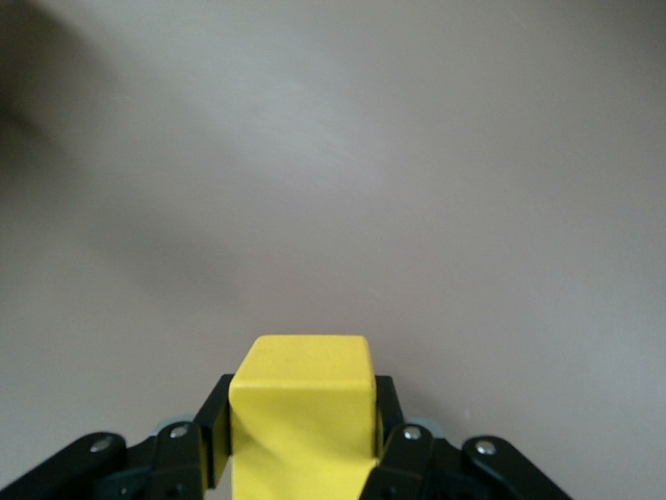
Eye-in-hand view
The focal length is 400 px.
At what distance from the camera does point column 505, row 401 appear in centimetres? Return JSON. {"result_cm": 34}
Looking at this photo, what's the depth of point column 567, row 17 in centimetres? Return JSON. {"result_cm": 33}
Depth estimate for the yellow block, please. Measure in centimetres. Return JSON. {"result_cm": 13}
